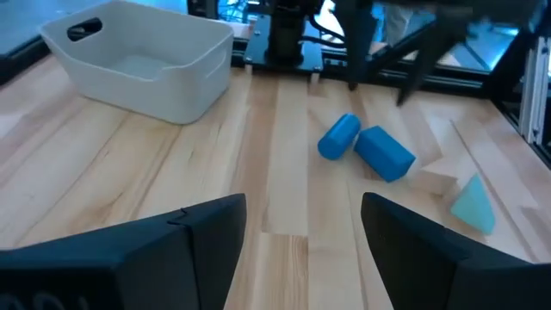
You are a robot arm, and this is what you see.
Give me the width of the blue block at column 380, row 150, please. Use cm. Answer in a sentence. -> The span of the blue block at column 380, row 150 from edge to edge is 4.0 centimetres.
For my lab report, what is the width of the cylinder at column 337, row 139 (cm)? Answer in a sentence. -> The real-world width of the cylinder at column 337, row 139 is close to 2.8 centimetres.
Tell me the actual length of the blue block at column 380, row 150. Use cm. Answer in a sentence. -> The overall length of the blue block at column 380, row 150 works out to 6.7 centimetres.
Determine the distance from the blue block at column 380, row 150 to the cylinder at column 337, row 139. Use cm. Answer in a sentence. -> The blue block at column 380, row 150 and the cylinder at column 337, row 139 are 4.9 centimetres apart.
